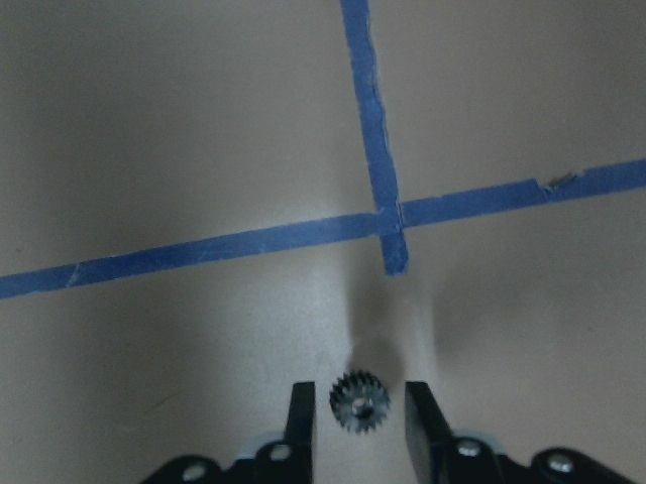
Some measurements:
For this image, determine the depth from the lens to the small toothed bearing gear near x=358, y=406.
It's 19.1 cm away.

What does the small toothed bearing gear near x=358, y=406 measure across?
2.5 cm wide.

